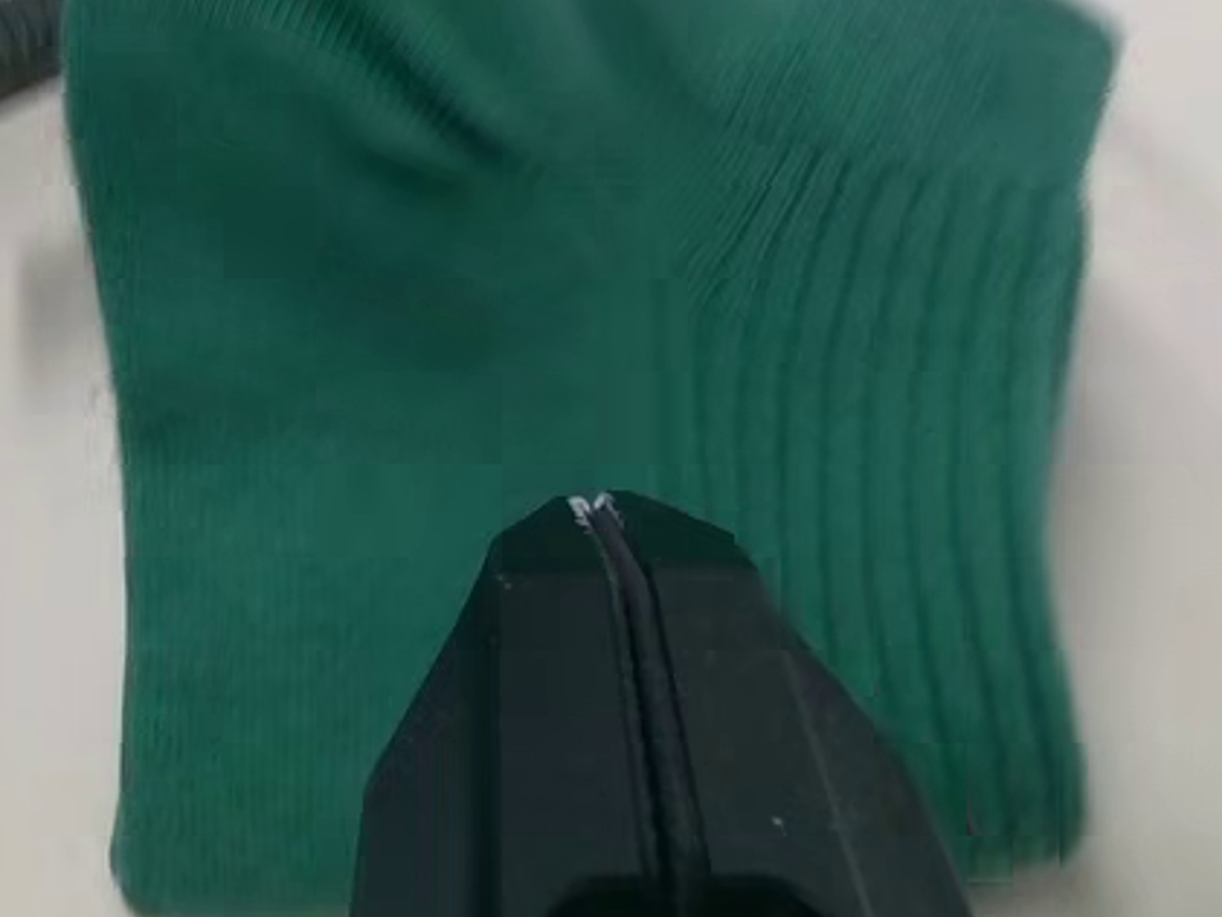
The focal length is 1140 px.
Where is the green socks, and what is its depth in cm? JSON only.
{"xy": [448, 245], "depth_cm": 12.6}
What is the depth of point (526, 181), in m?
0.129
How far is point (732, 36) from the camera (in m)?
0.142
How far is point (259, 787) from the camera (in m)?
0.101
